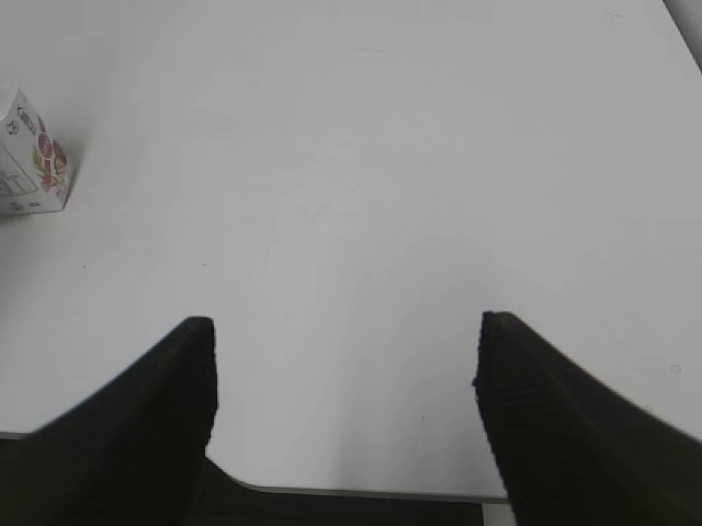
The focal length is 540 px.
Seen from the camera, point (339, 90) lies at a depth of 515 mm.
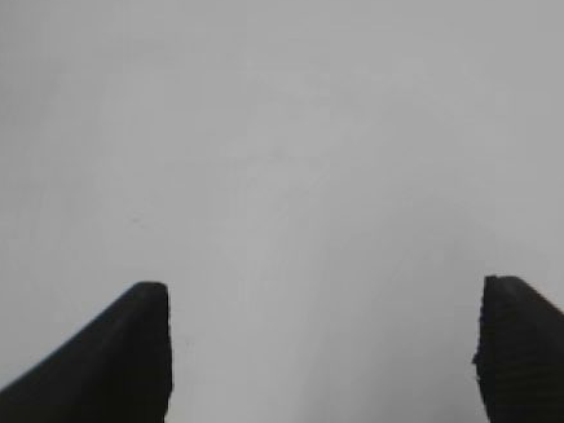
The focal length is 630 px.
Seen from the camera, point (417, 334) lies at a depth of 351 mm.
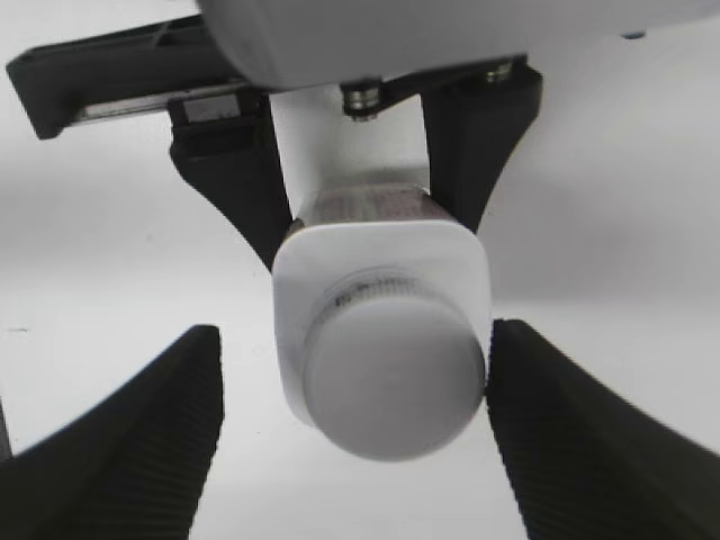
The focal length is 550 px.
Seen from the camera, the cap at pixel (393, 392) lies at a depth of 110 mm.
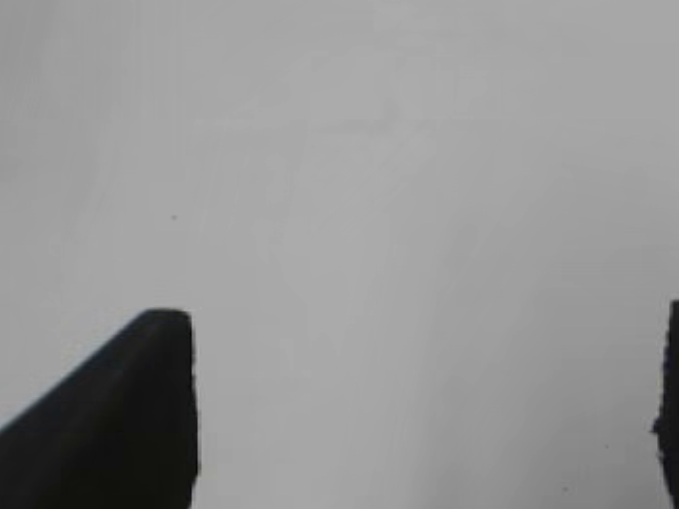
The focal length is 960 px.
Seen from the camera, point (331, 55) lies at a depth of 452 mm.
